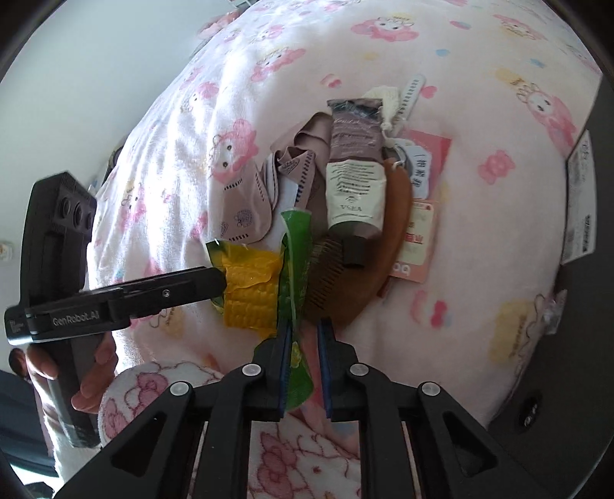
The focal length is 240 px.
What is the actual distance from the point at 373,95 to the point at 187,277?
0.215 m

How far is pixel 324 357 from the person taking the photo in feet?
0.284

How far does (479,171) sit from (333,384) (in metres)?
0.164

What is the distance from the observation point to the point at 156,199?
0.268m

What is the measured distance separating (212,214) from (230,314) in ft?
0.407

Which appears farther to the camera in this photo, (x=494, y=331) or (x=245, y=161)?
(x=245, y=161)

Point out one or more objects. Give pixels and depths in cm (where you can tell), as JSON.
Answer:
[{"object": "label", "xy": [580, 203]}, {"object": "cream tube", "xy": [355, 180], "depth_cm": 13.5}, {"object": "white brush", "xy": [412, 96], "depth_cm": 15.6}, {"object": "wooden comb", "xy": [327, 276], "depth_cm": 15.4}, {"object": "knitted pouch", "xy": [391, 102], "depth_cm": 16.3}]

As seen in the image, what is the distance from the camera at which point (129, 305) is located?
3.75 inches

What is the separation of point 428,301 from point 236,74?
387 millimetres

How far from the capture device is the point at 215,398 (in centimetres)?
6.6

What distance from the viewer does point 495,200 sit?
11.7cm

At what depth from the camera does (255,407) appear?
64 mm

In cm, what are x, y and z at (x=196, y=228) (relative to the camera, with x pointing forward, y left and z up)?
(22.8, 11.2, 3.6)

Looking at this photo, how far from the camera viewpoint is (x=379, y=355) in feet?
0.441

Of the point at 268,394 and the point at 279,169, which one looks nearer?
the point at 268,394

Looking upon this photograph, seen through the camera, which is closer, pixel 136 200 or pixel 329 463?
pixel 329 463

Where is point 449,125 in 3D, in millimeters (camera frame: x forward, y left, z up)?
(138, -116, 109)

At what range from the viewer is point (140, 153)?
326 millimetres
